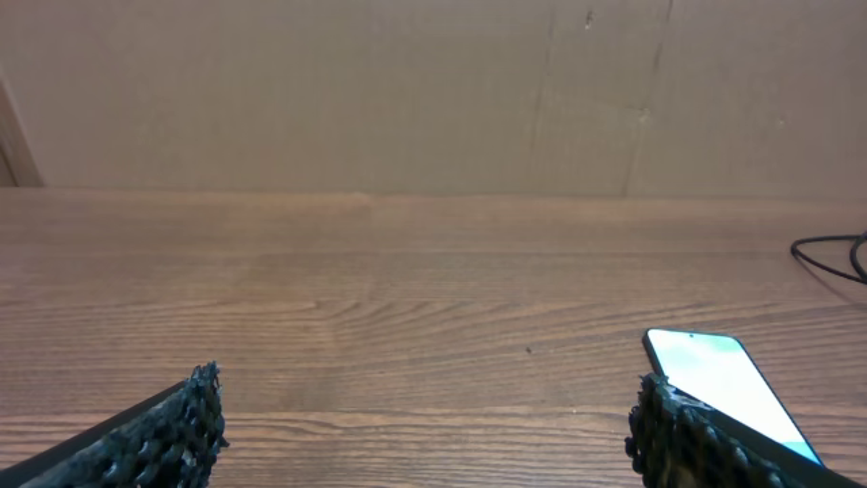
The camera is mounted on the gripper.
The left/right gap between the gripper fingers and the phone measures 20.7 cm right.
The remaining forward travel before the fingers are even with the phone is 18.8 cm.
